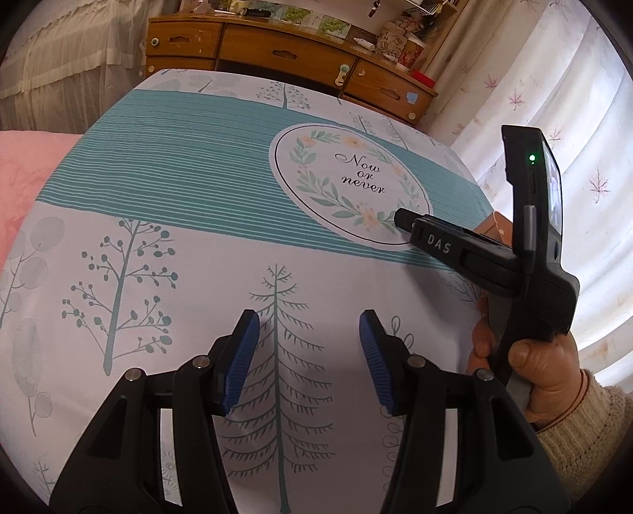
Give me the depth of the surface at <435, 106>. Close to 747 millimetres.
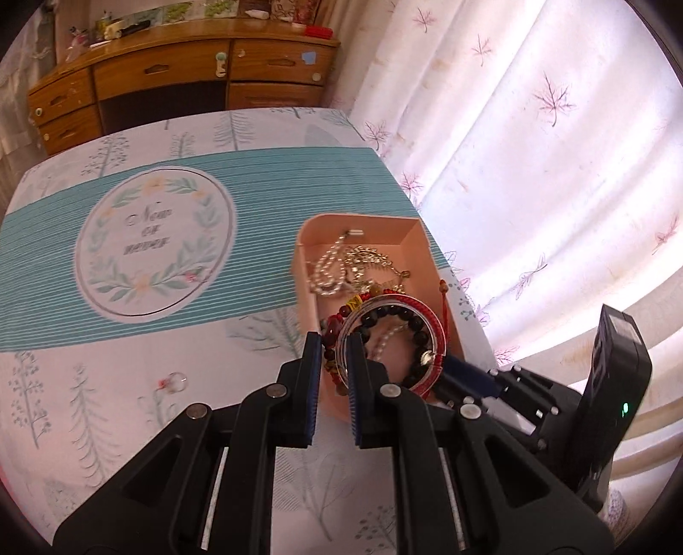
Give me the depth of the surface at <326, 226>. Close to 245 millimetres.
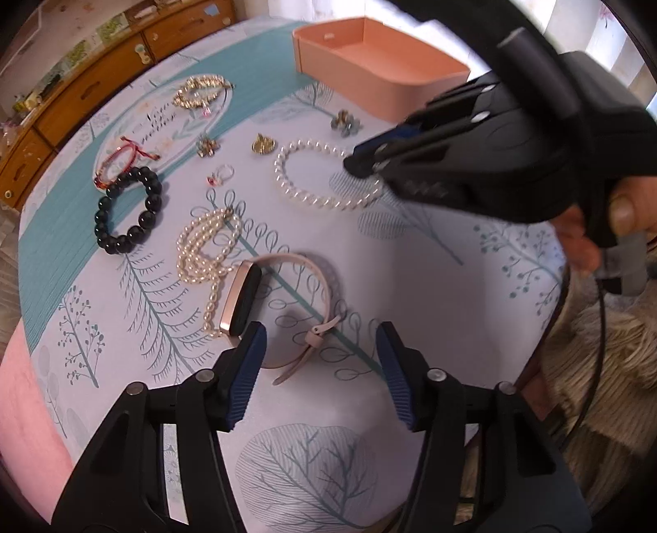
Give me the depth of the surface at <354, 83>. Close to 188 millimetres.
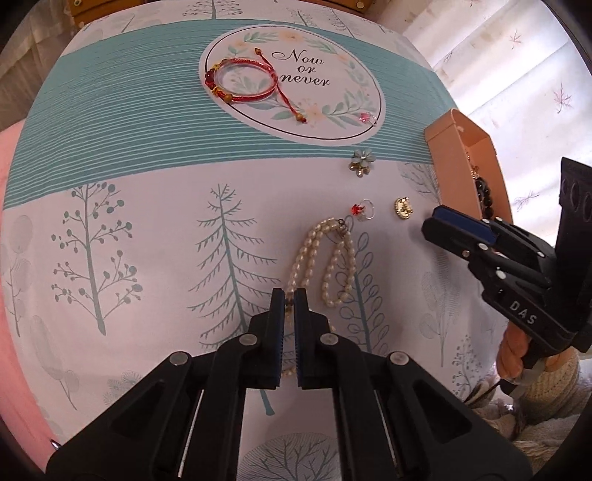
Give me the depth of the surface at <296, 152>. Close to 166 millimetres.
